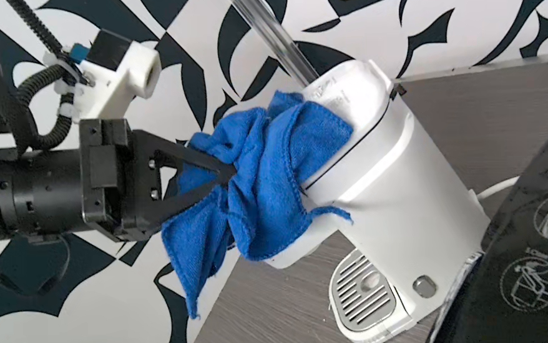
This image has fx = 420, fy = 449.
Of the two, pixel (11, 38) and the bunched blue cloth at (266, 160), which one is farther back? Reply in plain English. Looks like pixel (11, 38).
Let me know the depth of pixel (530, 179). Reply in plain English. Maybe 18.2 centimeters.
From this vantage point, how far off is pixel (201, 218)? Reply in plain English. Depth: 33.3 centimeters.
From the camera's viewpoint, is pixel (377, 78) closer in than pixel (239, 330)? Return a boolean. True
